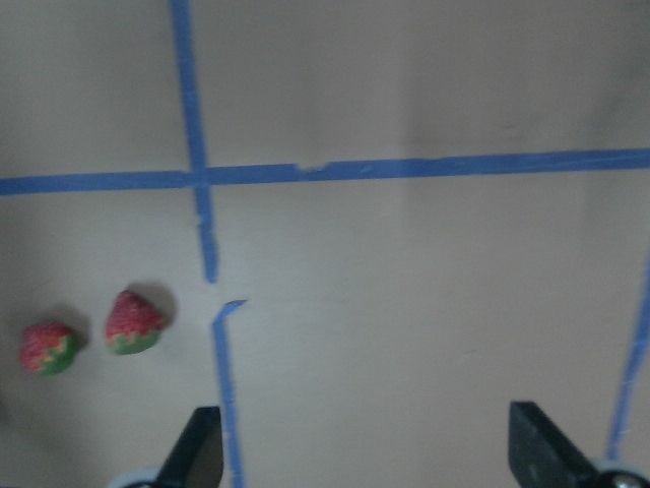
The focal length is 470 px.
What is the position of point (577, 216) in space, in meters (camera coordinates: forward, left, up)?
(0.241, -0.129, 0.015)

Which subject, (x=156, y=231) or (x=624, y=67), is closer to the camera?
(x=624, y=67)

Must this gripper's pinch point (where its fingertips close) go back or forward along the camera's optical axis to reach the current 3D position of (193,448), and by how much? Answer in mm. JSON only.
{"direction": "back", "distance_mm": 41}

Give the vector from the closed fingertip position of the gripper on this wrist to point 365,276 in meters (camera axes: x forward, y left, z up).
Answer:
(0.105, -0.010, 0.041)

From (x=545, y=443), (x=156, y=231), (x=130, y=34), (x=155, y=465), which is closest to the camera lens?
(x=545, y=443)

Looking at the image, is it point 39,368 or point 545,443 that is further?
point 39,368

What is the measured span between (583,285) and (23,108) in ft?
1.04

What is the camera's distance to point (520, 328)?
266mm

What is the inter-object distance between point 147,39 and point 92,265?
13.6cm

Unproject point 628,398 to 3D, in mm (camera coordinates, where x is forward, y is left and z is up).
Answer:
(274, -176, -89)

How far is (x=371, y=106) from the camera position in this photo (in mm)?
235

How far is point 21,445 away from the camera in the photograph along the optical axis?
1.126ft

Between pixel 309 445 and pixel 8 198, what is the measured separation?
240 millimetres

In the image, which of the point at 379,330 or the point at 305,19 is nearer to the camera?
the point at 305,19

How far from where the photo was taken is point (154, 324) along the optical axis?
0.28 meters

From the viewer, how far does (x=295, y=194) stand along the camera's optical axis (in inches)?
10.02

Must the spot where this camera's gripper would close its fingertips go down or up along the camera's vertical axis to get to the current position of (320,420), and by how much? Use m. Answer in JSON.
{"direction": "down", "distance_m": 0.055}

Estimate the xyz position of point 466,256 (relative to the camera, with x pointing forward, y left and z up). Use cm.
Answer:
(25.5, -7.6, -0.6)

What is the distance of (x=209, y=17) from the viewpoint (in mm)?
229

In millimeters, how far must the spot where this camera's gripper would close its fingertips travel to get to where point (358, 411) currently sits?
145

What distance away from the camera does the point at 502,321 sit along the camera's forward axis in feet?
0.87

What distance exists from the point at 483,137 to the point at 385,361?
139 mm

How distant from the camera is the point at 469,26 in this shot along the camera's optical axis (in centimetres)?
21.8

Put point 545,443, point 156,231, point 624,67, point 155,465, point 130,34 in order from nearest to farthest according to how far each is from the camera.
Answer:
point 545,443 < point 624,67 < point 130,34 < point 156,231 < point 155,465

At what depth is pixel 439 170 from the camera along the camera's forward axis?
241mm

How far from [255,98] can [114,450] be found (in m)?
0.27

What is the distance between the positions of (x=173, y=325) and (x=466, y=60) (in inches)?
8.78
